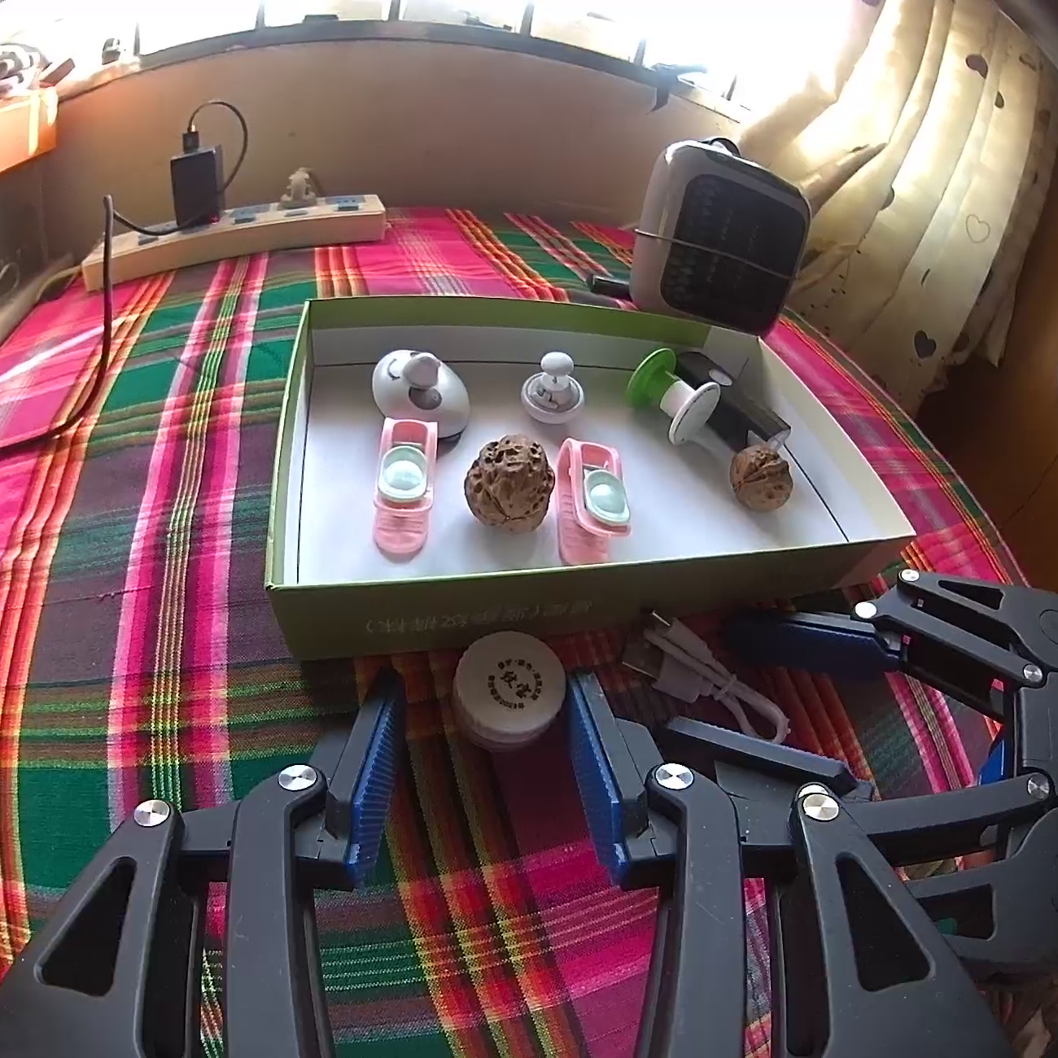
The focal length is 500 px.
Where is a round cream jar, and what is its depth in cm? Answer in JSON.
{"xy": [509, 691], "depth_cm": 11.2}
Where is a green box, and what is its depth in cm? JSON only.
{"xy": [352, 607], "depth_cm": 10.9}
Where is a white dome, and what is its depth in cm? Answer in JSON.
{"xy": [418, 391], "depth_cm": 17.3}
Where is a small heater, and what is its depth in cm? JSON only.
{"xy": [723, 237], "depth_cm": 23.8}
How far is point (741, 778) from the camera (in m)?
0.10
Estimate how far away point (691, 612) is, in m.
0.15
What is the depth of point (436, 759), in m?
0.12
